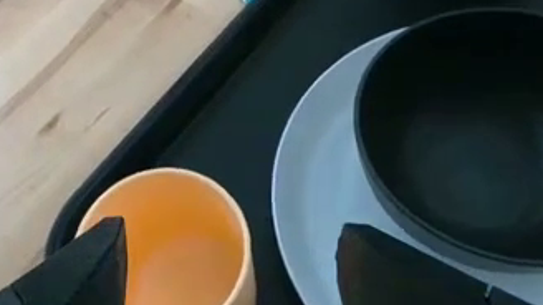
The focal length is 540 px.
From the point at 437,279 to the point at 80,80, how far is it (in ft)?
1.31

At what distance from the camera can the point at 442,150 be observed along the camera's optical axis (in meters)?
0.37

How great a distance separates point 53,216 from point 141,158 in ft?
0.26

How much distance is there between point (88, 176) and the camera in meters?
0.39

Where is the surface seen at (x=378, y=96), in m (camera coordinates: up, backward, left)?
(0.033, -0.333, -0.062)

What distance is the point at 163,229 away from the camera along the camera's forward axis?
328 mm

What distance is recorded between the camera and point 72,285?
0.07 meters

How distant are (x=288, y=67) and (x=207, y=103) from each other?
7.0 cm

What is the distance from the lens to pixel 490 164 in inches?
14.31

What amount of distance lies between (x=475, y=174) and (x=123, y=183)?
0.725 ft

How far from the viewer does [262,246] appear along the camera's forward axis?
360 mm

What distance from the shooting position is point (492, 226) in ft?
1.12

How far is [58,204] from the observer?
0.38 meters

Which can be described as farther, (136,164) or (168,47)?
(168,47)

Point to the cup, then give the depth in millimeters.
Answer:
(166,256), 339 millimeters

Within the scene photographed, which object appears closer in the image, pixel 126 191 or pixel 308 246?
pixel 126 191

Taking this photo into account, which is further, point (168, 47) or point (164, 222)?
point (168, 47)

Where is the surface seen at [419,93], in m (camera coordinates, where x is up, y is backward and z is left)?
(0.038, -0.361, -0.092)
